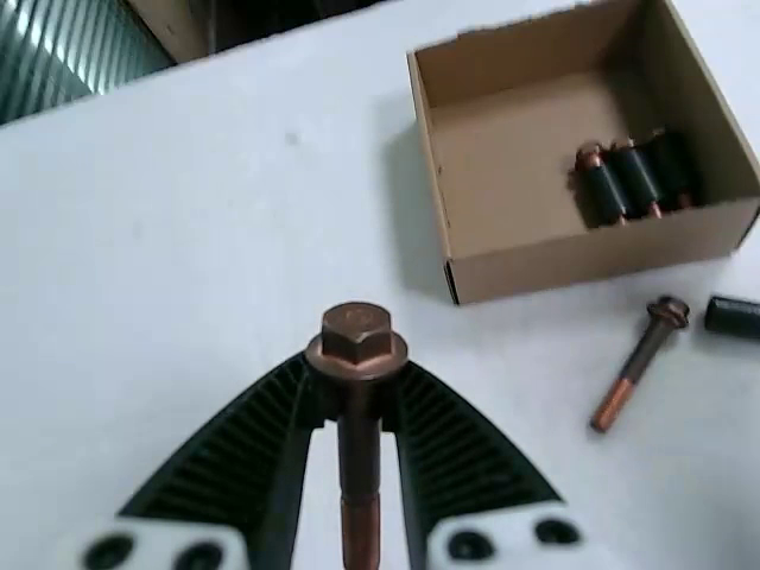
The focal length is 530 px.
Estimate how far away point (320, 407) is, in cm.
11.5
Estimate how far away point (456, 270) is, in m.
0.28
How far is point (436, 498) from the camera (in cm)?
8.6
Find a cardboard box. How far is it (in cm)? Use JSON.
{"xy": [511, 97], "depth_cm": 36.4}
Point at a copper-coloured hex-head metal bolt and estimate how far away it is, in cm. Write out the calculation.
Pixel: (669, 311)
Edges: (596, 409), (679, 300)
Size in the image = √((679 - 596)² + (409 - 300)²) = 137 px
Real size ≈ 7.0 cm
Distance = focal length × real size / size in the image = 530 × 7.0 / 137 = 27.1 cm
